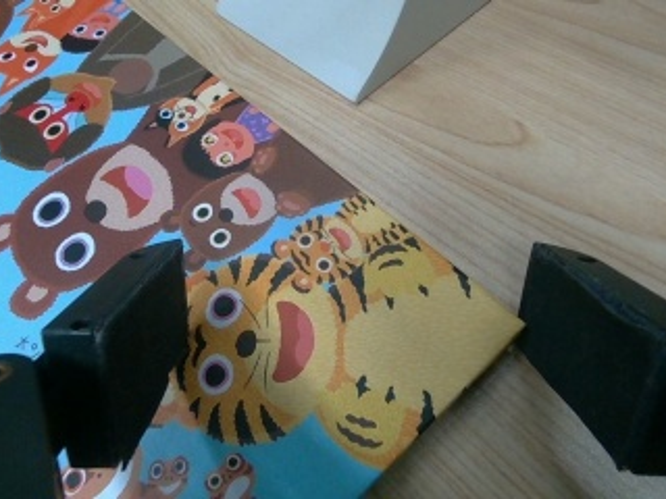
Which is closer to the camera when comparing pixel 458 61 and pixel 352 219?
pixel 352 219

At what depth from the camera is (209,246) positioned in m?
0.12

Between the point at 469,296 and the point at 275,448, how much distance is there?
51mm

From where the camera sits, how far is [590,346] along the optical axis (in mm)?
72

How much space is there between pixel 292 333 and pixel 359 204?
1.55 inches

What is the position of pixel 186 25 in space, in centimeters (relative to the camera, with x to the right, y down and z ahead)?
(-5.8, -8.8, 17.4)

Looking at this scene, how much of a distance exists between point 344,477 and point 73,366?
0.186 feet

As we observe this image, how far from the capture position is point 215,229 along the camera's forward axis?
122mm

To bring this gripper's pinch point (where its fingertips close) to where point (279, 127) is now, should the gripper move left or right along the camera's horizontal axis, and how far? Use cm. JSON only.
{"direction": "left", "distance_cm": 1.9}

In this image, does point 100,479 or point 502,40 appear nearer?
point 100,479

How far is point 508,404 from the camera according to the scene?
9.9 cm

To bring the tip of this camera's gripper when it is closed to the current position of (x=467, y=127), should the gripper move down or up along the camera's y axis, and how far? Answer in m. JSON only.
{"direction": "up", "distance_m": 0.042}

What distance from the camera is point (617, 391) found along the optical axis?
0.07m

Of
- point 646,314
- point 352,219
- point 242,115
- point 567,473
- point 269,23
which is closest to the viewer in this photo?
point 646,314

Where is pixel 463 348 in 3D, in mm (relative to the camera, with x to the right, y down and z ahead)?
(26, 20, 92)

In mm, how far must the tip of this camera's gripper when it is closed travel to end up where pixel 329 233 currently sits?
12

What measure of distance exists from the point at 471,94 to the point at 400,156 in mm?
32

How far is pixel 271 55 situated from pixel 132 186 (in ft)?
0.23

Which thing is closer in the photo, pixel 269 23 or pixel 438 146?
pixel 438 146

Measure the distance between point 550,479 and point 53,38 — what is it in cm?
21.6

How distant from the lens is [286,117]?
0.477 ft

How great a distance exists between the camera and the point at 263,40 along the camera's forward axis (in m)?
0.16

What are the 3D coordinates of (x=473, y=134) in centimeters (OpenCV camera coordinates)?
(4.1, -3.4, 13.4)

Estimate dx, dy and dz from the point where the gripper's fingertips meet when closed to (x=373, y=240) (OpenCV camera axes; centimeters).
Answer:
(0.8, -0.9, 0.4)

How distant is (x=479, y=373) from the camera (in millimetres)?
98

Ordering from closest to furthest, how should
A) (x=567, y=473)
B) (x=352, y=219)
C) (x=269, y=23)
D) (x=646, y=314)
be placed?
1. (x=646, y=314)
2. (x=567, y=473)
3. (x=352, y=219)
4. (x=269, y=23)

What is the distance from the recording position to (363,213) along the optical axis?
0.396 ft
